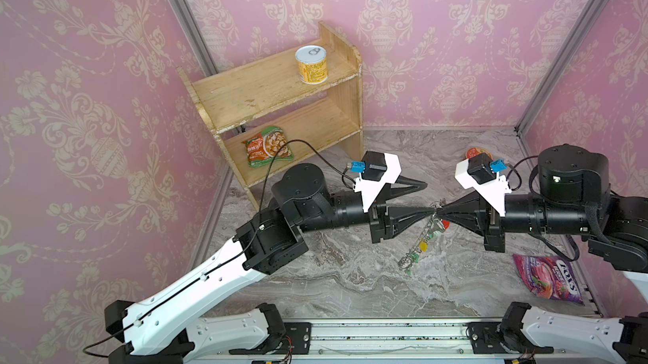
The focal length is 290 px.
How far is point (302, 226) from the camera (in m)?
0.442
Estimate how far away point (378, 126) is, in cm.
126.6
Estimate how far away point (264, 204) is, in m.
1.007
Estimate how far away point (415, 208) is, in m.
0.437
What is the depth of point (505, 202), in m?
0.429
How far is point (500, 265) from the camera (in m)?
0.868
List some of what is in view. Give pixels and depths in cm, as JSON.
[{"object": "wooden two-tier shelf", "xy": [271, 115], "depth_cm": 68.9}]
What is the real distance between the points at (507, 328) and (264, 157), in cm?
75.1
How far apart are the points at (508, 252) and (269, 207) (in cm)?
75.6
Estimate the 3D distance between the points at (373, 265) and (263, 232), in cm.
52.6
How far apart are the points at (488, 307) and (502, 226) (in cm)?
49.6
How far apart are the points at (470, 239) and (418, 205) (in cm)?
19.2
